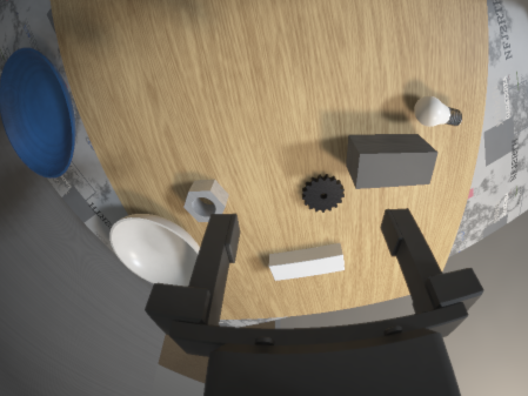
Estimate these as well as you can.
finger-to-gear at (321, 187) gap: 13.7 cm
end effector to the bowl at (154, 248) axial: 11.9 cm
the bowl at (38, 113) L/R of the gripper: Left
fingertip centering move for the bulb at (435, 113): Right by 11.4 cm and up by 1.9 cm
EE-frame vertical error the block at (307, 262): Down by 16.3 cm
